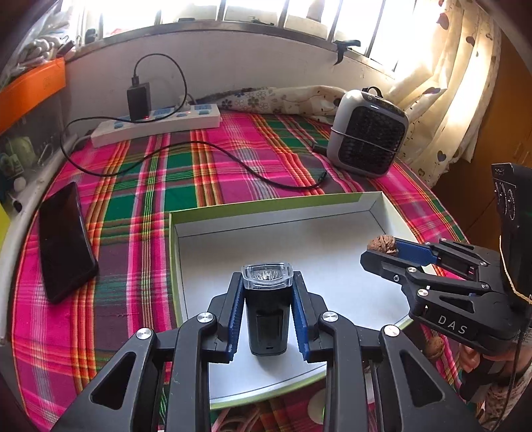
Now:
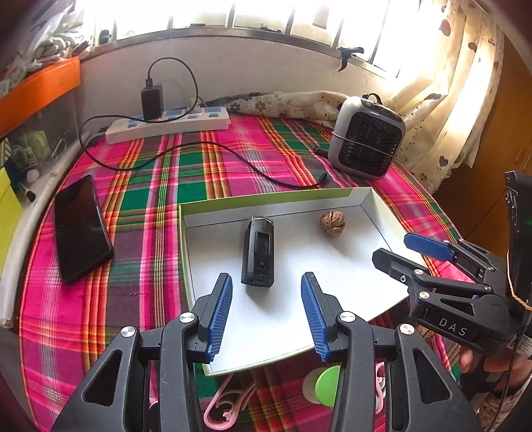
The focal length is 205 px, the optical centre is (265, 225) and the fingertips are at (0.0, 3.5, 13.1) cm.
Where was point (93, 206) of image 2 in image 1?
[77, 216]
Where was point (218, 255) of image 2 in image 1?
[213, 268]
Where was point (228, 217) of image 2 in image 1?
[222, 226]
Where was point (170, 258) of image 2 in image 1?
[158, 274]
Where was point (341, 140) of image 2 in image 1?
[341, 136]
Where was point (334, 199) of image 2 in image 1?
[340, 205]
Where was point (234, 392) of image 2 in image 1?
[235, 420]
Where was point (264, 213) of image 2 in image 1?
[261, 220]
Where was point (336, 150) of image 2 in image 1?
[336, 146]
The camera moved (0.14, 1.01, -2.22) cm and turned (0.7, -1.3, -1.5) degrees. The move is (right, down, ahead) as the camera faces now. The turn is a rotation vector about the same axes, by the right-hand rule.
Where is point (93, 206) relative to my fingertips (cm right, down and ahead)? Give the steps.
In image 1: (77, 216)
Lens distortion: too large to triangulate
Depth ≈ 18.3 cm
Right of the camera ≈ -20.8 cm
Down from the camera ≈ -2.4 cm
From the fingertips = (right, down, depth) - fingertips = (-20.8, -2.4, 18.3) - (0.0, 3.5, 13.1) = (-20.8, -5.9, 5.2) cm
Would the fingertips close on that exact spot? no
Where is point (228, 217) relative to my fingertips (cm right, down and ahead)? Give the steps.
In image 1: (222, 226)
Lens distortion: small
With the camera's turn undone = (222, 226) rotated by (-0.7, 1.3, 1.5) degrees = (227, 227)
Disparity in y = 227 - 217 = 10 px
Pixels from centre = 227 - 225 = 2 px
Depth = (focal length · move down - pixels from centre · move ahead) / disparity = (205 · 1.01 - 2 · (-2.22)) / 10 = (207.05 - (-4.44)) / 10 = 211.49 / 10 = 21.1 cm
Right of the camera = (x - centre x) · depth / focal length = (228 - 265) · 21.1 / 205 = -3.8 cm
Down from the camera = (y - centre y) · depth / focal length = (217 - 225) · 21.1 / 205 = -0.8 cm
From the fingertips = (right, down, depth) - fingertips = (-3.8, -0.8, 21.1) - (0.0, 3.5, 13.1) = (-3.8, -4.3, 8.0) cm
Would the fingertips close on that exact spot? no
